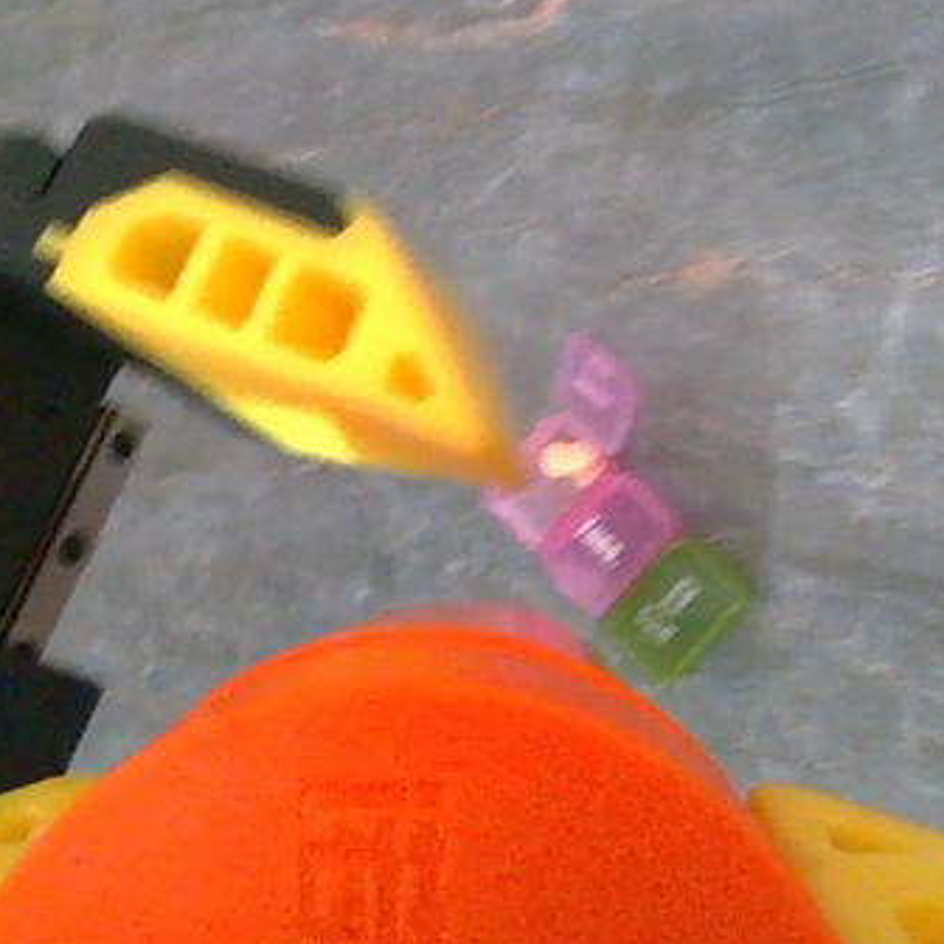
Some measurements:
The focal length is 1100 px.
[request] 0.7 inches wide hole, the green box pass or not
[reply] nope
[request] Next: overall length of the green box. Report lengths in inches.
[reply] roughly 1.6 inches
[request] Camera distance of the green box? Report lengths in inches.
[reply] roughly 12.7 inches
